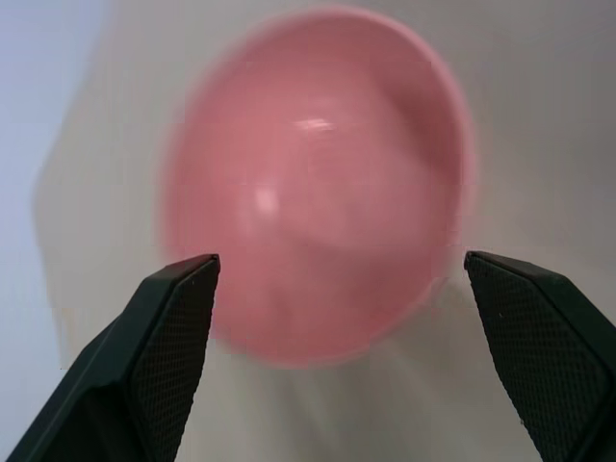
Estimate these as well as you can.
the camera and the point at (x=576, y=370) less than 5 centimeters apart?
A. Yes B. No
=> B
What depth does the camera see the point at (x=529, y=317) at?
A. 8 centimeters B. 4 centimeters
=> A
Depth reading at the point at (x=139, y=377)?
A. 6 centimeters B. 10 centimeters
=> A
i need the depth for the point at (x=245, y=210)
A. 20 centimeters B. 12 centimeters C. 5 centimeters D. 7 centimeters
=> A
